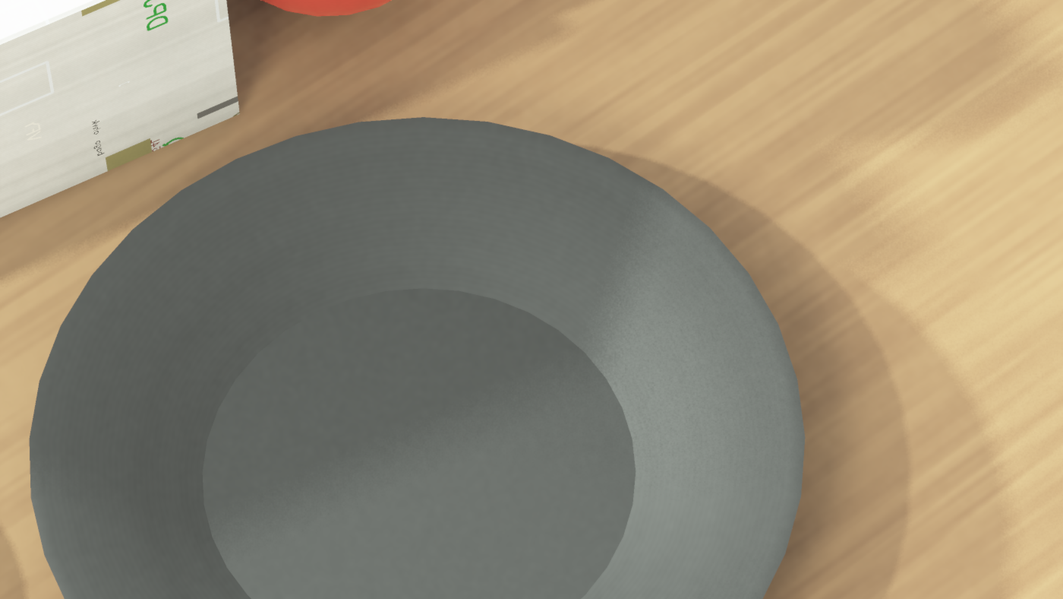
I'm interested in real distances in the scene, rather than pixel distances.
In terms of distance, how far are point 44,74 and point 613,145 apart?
0.140 m

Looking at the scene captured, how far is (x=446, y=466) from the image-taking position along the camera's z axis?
1.024 meters

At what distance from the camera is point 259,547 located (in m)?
1.013

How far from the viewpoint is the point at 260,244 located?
104.6 cm

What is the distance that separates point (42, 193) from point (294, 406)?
8.6 centimetres

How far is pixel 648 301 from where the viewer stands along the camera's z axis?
1038mm

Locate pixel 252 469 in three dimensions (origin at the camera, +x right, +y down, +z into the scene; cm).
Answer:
(-6.4, 3.9, 102.4)

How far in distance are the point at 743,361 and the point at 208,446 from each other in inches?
4.89

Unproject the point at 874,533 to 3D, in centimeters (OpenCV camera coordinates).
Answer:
(7.8, 5.3, 101.8)

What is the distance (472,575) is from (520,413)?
0.143ft

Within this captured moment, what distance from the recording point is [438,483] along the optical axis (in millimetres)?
1021

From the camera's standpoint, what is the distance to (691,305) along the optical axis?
1.034m

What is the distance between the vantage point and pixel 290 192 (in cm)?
105.0

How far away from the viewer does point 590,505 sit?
1018 millimetres

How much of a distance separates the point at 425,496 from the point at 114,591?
7.6 cm

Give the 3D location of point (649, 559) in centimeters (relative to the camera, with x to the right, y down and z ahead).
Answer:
(2.6, 5.8, 100.6)

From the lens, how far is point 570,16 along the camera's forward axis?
1.095 metres

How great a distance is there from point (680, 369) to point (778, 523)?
0.050 meters
